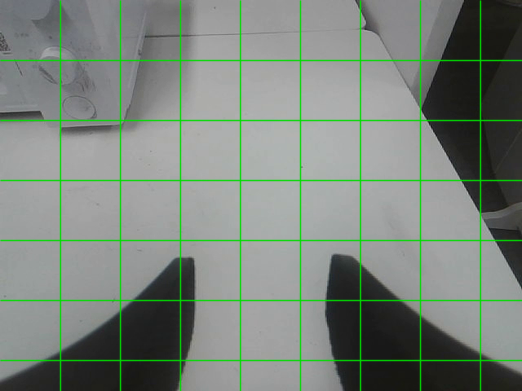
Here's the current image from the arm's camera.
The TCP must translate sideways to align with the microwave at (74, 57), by 19.0 centimeters to the left.
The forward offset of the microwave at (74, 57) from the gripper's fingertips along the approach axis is 35.7 centimeters.
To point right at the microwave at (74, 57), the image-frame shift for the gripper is up.
